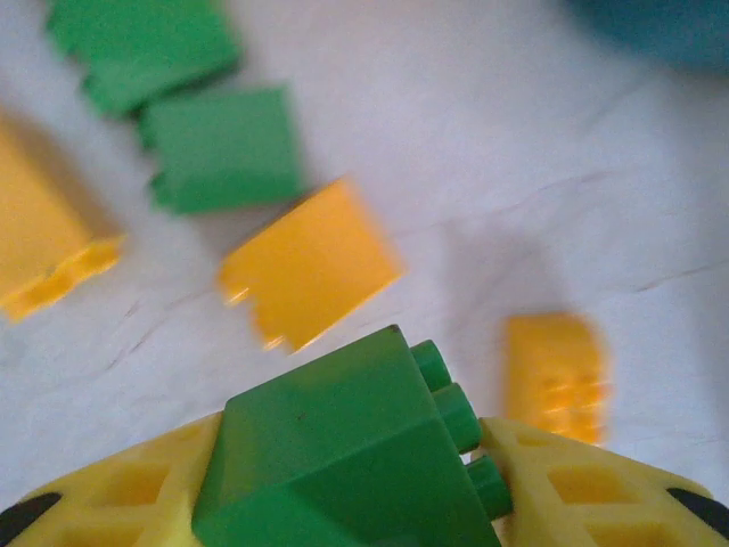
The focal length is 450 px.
From the green lego at 343,457, how far is the spot at 485,30? Roughly is fine. Answer: 15 cm
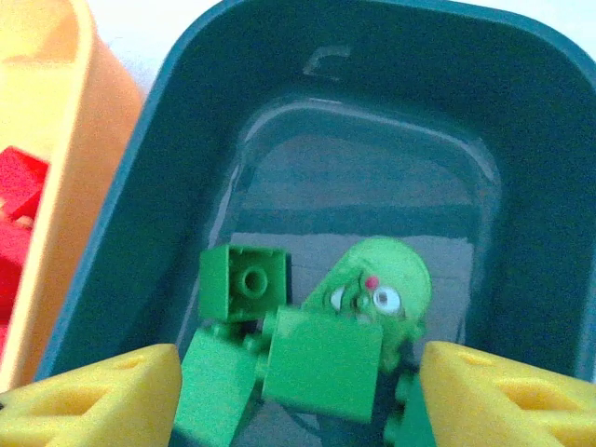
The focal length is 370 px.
From the orange bin wall at 84,140, how far is the green brick at 321,363? Roughly is fine. Answer: 13 cm
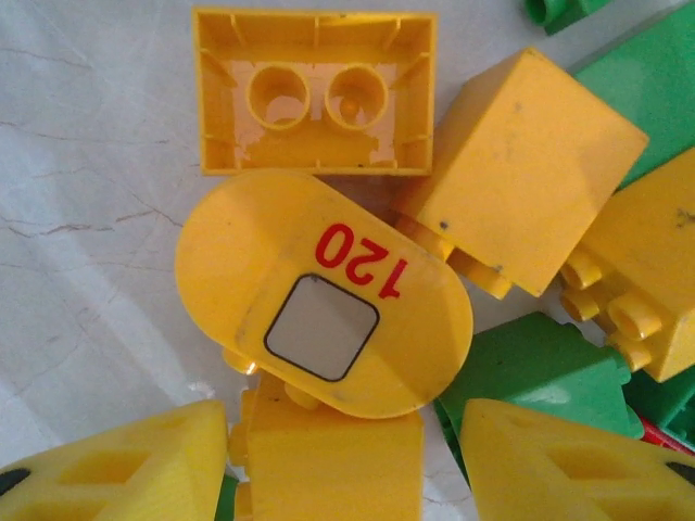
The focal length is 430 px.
From the spot at 197,356, how far is the spot at 156,422? Roughly is fine. Answer: 4 cm
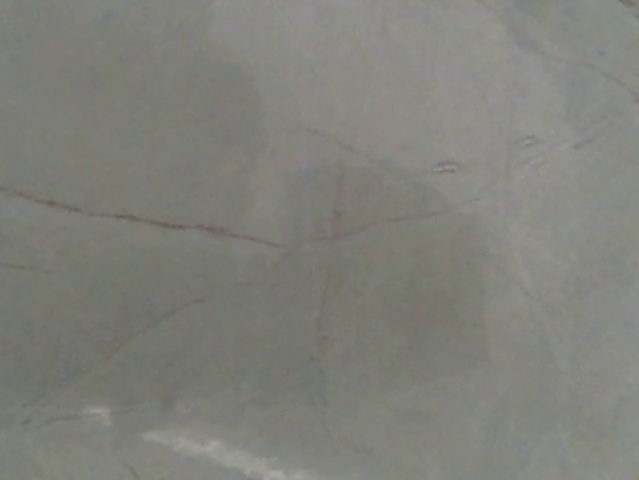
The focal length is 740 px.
From the spot at 326,175, how far is the spot at 304,330? Roughly is fine. Answer: 2 cm
